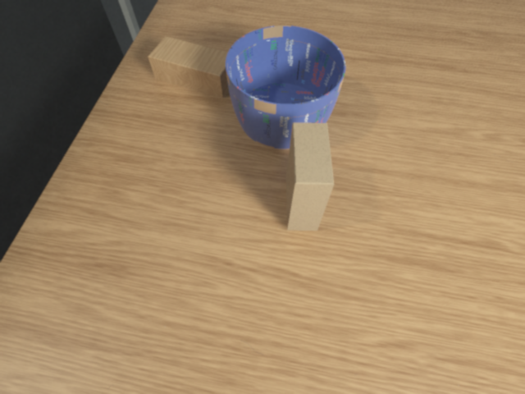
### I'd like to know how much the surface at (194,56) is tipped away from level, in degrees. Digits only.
0

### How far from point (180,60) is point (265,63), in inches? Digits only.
4.0

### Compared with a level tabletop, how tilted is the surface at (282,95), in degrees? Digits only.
0

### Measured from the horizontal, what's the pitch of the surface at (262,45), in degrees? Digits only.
88

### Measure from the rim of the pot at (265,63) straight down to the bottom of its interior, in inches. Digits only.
2.8

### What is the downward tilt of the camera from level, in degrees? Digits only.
60

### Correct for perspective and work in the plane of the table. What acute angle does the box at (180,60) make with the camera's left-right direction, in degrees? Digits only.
21

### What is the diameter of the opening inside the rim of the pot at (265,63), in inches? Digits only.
4.6

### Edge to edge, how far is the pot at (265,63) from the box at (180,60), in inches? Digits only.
0.8

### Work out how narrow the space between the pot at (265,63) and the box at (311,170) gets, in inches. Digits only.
1.2

